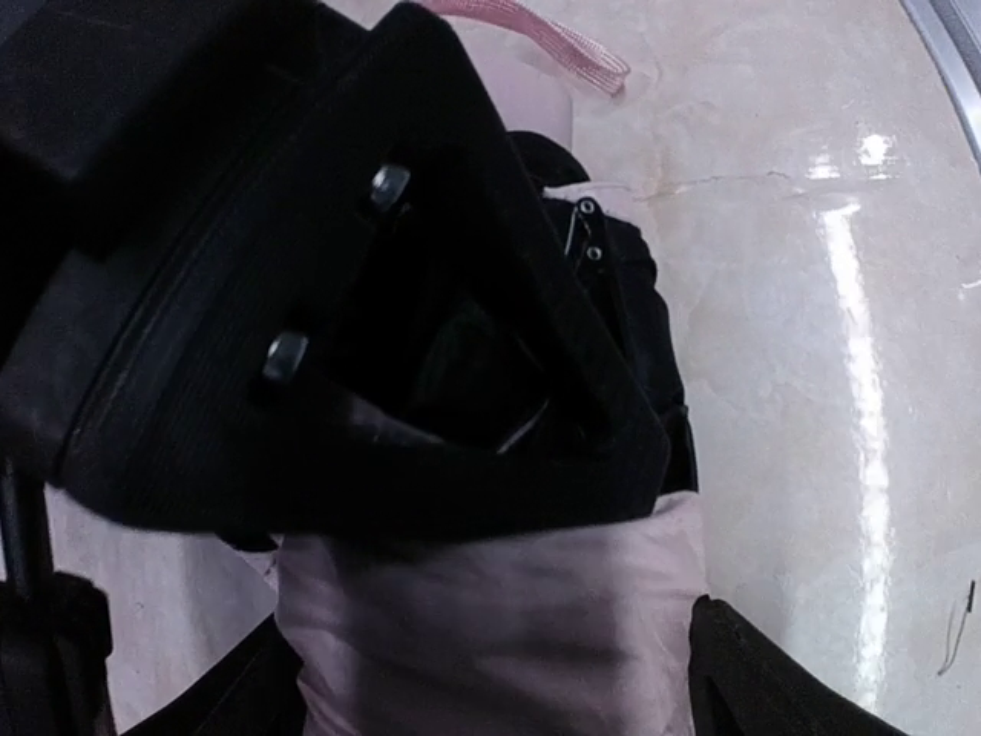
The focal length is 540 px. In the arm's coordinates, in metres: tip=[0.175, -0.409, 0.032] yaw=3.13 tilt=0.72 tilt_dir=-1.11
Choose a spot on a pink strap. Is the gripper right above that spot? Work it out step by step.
Pink strap: at (537, 31)
Where the gripper would land: (498, 637)
Error right in the image ≈ 0.008 m
Error up in the image ≈ 0.156 m
Image right, in the arm's axes = (cos(yaw), sin(yaw)) = (cos(3.13), sin(3.13)) = (-1.000, 0.012)
Image up, in the arm's axes = (-sin(yaw), cos(yaw)) = (-0.012, -1.000)
Move = error right × image right + error up × image up = 0.008 × (-1.000, 0.012) + 0.156 × (-0.012, -1.000) = (-0.010, -0.156) m
Target = tip + move = (0.175, -0.409) + (-0.010, -0.156) = (0.165, -0.565) m
Distance to move = √((-0.010)² + (-0.156)²) = 0.156 m
Lined up (within 0.02 m)? 0.156 ≥ 0.02, so no
